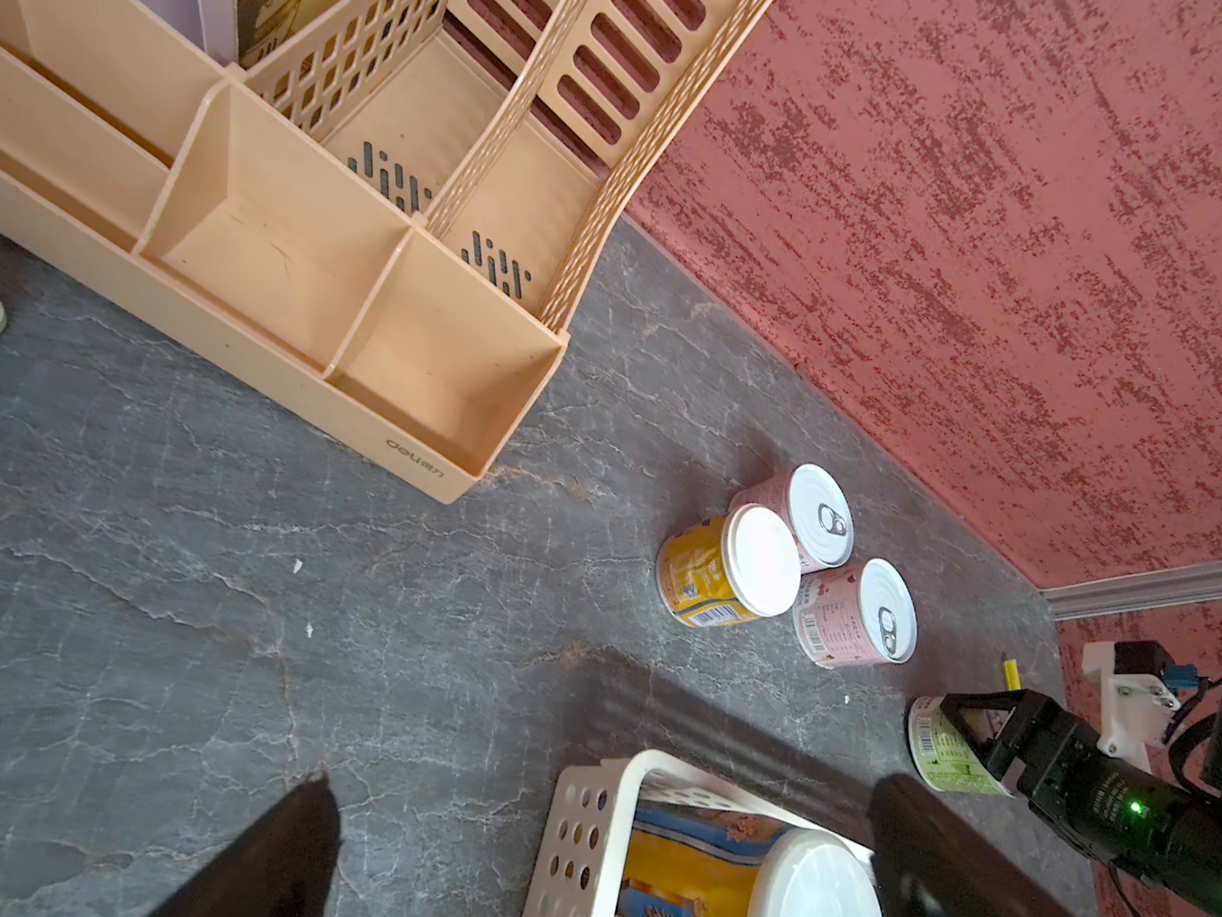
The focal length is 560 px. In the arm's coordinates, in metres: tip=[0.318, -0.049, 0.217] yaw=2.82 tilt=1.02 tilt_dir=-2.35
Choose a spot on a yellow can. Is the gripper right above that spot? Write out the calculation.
Yellow can: at (727, 568)
Where the gripper would land: (341, 766)
Error right in the image ≈ 0.188 m
Error up in the image ≈ 0.098 m
Image right, in the arm's axes = (cos(yaw), sin(yaw)) = (cos(2.82), sin(2.82)) = (-0.949, 0.316)
Image up, in the arm's axes = (-sin(yaw), cos(yaw)) = (-0.316, -0.949)
Move = error right × image right + error up × image up = 0.188 × (-0.949, 0.316) + 0.098 × (-0.316, -0.949) = (-0.209, -0.034) m
Goal = tip + move = (0.318, -0.049) + (-0.209, -0.034) = (0.109, -0.083) m
Distance to move = √((-0.209)² + (-0.034)²) = 0.212 m
Lined up (within 0.02 m)? 0.212 ≥ 0.02, so no
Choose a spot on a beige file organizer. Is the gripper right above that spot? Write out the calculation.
Beige file organizer: at (338, 211)
Where the gripper would land: (341, 766)
Error right in the image ≈ -0.053 m
Error up in the image ≈ 0.213 m
Image right, in the arm's axes = (cos(yaw), sin(yaw)) = (cos(2.82), sin(2.82)) = (-0.949, 0.316)
Image up, in the arm's axes = (-sin(yaw), cos(yaw)) = (-0.316, -0.949)
Move = error right × image right + error up × image up = -0.053 × (-0.949, 0.316) + 0.213 × (-0.316, -0.949) = (-0.017, -0.219) m
Goal = tip + move = (0.318, -0.049) + (-0.017, -0.219) = (0.301, -0.268) m
Distance to move = √((-0.017)² + (-0.219)²) = 0.220 m
Lined up (within 0.02 m)? 0.220 ≥ 0.02, so no
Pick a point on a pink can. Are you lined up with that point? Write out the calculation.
Pink can: at (853, 612)
Where the gripper would land: (341, 766)
Error right in the image ≈ 0.336 m
Error up in the image ≈ 0.092 m
Image right, in the arm's axes = (cos(yaw), sin(yaw)) = (cos(2.82), sin(2.82)) = (-0.949, 0.316)
Image up, in the arm's axes = (-sin(yaw), cos(yaw)) = (-0.316, -0.949)
Move = error right × image right + error up × image up = 0.336 × (-0.949, 0.316) + 0.092 × (-0.316, -0.949) = (-0.348, 0.019) m
Goal = tip + move = (0.318, -0.049) + (-0.348, 0.019) = (-0.030, -0.030) m
Distance to move = √((-0.348)² + 0.019²) = 0.349 m
Lined up (within 0.02 m)? 0.349 ≥ 0.02, so no
